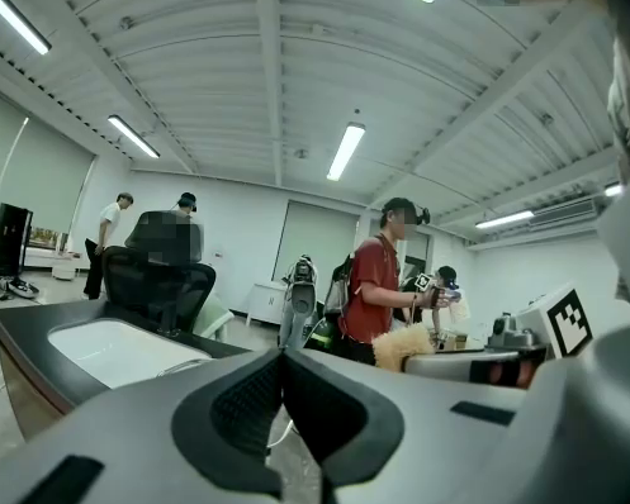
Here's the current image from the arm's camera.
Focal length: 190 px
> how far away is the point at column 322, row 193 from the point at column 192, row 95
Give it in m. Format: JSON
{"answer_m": 2.7}
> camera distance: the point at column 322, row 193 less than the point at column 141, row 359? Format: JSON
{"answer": false}
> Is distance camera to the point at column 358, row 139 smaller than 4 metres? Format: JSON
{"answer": true}
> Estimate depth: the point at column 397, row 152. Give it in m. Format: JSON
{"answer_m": 2.4}
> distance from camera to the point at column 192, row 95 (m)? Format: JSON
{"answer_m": 1.6}
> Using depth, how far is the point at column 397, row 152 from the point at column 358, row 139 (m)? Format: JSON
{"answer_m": 0.9}
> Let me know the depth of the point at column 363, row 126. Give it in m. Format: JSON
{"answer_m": 1.7}
